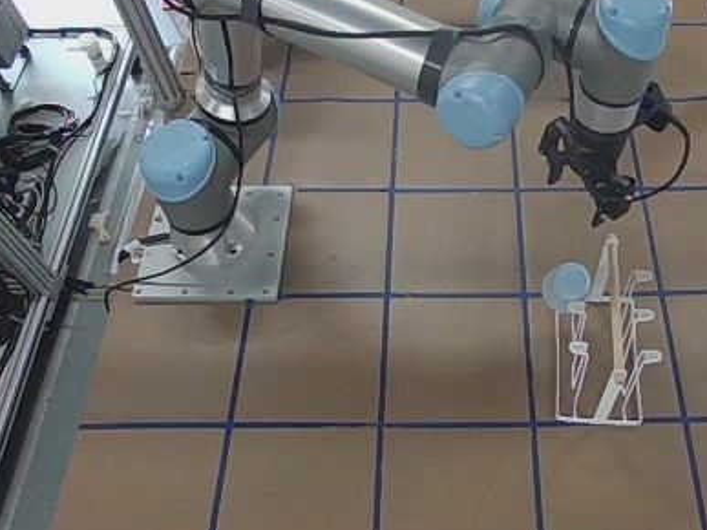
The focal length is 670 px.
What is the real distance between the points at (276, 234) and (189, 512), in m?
0.505
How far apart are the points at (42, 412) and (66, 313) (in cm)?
30.3
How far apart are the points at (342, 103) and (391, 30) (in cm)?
80.0
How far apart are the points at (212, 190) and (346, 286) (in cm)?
26.9
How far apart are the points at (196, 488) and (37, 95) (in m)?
2.004
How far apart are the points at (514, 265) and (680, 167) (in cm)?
41.0
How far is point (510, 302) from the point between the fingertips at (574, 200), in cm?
26.9
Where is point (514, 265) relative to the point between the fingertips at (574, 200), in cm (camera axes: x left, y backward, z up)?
6.2, -25.7, -6.9
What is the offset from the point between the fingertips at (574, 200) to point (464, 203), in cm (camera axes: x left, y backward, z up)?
14.9, -33.0, 5.5
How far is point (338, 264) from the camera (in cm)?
121.6
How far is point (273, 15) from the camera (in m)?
0.671
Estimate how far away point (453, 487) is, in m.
1.010
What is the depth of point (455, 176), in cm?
131.4
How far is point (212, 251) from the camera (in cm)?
115.6
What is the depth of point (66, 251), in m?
2.052
